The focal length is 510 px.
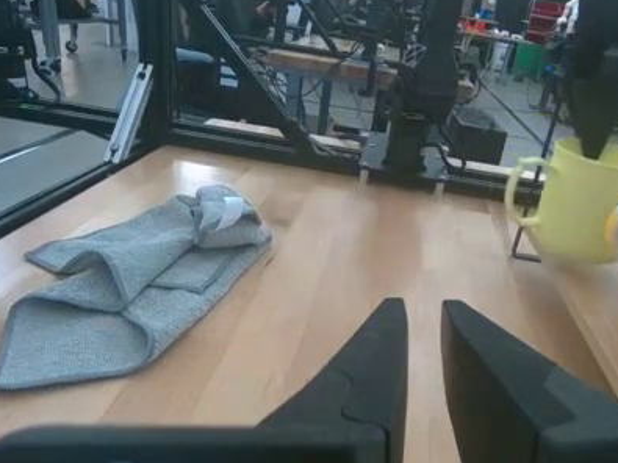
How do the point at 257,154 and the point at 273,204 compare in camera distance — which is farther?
the point at 257,154

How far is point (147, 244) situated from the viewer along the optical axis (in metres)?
0.410

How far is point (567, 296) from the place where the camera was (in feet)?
1.248

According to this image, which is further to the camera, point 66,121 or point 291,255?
point 66,121

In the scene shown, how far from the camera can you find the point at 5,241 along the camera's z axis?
468mm

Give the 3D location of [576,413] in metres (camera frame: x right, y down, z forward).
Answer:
(0.032, 0.022, 0.057)

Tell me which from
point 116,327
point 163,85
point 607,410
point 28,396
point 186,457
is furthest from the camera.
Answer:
point 163,85

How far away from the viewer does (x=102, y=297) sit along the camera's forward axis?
374 millimetres

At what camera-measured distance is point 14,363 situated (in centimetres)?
32.1

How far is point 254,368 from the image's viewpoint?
1.140ft

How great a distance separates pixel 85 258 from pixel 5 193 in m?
0.243

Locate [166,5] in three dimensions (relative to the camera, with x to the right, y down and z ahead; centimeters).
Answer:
(-17.9, -28.8, 67.8)

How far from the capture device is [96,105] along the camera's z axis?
856 mm

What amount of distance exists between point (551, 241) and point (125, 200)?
0.436 meters

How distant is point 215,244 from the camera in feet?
1.476

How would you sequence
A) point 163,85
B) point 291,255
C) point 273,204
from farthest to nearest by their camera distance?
1. point 163,85
2. point 273,204
3. point 291,255

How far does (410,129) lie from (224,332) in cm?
42.8

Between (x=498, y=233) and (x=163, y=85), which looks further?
(x=163, y=85)

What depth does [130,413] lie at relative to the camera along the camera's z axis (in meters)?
0.303

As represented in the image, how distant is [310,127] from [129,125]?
262mm

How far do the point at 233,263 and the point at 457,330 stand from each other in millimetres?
375

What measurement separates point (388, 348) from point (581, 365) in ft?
1.213

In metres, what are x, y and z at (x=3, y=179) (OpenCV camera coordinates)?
(-0.332, -0.057, 0.596)
